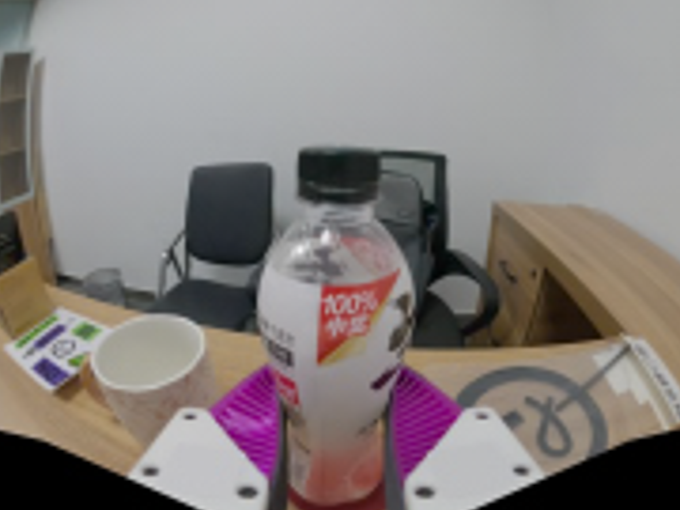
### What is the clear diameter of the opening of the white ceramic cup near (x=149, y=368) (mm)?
83 mm.

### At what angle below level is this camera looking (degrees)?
21°.

